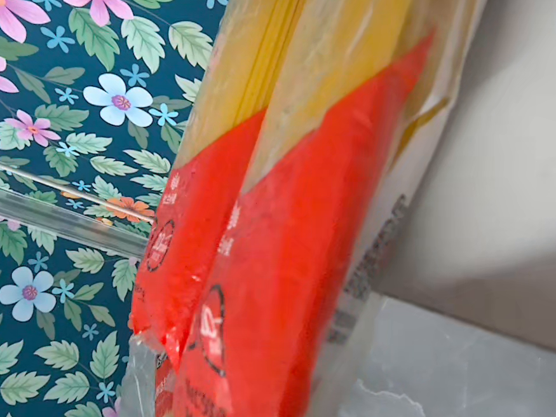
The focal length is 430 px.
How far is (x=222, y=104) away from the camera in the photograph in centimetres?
16.4

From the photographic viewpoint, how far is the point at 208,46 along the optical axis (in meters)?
0.463

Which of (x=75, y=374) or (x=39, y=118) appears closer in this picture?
(x=39, y=118)

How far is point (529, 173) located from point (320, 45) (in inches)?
1.92

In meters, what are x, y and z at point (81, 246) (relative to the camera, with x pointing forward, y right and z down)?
(0.818, -0.383, 0.069)

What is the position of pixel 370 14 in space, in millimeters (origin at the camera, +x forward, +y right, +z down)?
(91, 19, -39)

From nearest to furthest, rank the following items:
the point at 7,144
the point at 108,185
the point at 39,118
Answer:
the point at 39,118
the point at 7,144
the point at 108,185

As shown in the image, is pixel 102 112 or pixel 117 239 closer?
pixel 102 112

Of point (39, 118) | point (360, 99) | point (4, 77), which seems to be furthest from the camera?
point (39, 118)

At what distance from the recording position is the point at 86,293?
2.604 ft

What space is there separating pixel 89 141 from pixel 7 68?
0.139m

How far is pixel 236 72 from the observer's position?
163mm

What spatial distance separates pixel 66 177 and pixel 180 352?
63.1 cm

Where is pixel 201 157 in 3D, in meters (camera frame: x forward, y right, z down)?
(0.163, -0.029, -0.019)

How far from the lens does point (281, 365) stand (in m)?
0.073

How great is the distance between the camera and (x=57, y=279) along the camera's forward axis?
30.38 inches

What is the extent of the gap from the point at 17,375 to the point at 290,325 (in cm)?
78.3

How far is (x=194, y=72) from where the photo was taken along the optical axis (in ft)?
1.618

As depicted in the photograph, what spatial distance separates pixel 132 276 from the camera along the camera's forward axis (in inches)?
33.87

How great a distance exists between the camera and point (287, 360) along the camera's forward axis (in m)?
0.073

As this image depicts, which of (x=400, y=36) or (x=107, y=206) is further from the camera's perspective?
(x=107, y=206)

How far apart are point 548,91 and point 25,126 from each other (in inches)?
25.53
